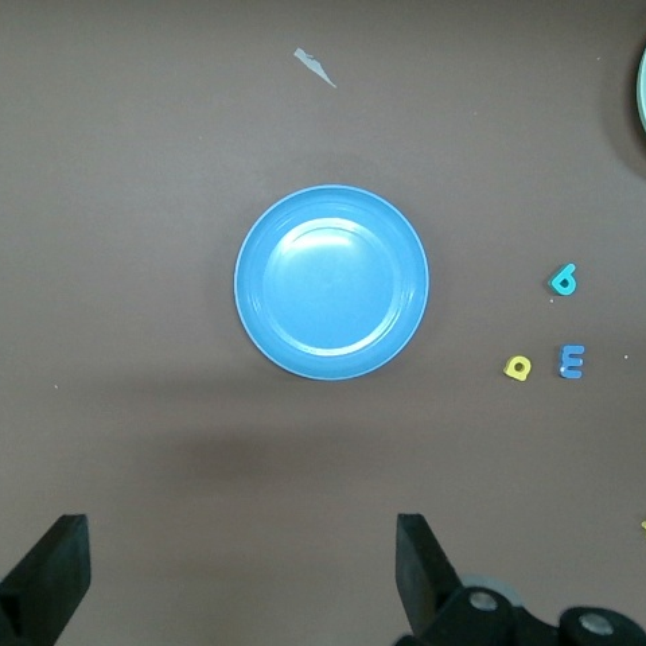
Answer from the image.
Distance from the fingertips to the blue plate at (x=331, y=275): 40.3 cm.
